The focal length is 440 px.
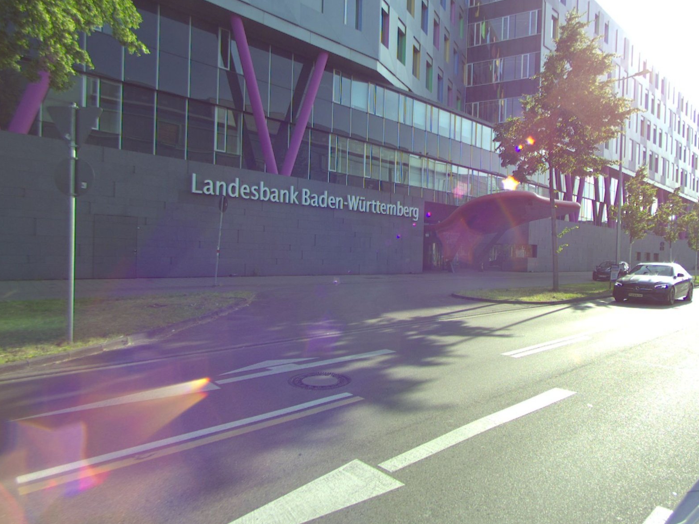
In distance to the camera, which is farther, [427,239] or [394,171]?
[427,239]

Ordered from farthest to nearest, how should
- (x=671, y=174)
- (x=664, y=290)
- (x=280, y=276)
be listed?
(x=671, y=174), (x=280, y=276), (x=664, y=290)

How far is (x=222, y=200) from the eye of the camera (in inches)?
791

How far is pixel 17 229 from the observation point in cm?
1550

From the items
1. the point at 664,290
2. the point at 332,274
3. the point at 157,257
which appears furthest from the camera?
the point at 332,274

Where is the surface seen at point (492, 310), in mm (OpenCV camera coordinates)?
(3976, 1292, 12180)

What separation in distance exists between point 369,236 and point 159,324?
727 inches

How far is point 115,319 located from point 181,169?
37.7 feet

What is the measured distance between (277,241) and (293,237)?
957 millimetres

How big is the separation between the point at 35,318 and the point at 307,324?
17.9ft

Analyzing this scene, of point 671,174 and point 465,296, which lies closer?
point 465,296

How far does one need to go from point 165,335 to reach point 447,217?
83.5 feet

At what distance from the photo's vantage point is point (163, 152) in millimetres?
19955

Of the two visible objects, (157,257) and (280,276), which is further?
(280,276)

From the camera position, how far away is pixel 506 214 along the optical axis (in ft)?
107

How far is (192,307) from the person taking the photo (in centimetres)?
1038

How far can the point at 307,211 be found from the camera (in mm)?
23140

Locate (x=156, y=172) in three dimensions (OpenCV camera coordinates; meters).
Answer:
(-7.90, -3.51, 18.28)

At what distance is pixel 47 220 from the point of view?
16033 mm

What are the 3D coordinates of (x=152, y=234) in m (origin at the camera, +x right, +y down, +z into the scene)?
(-8.05, -1.08, 18.28)

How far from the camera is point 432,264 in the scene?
1354 inches

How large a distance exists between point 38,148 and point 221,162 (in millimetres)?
7453

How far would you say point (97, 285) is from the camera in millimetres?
14905
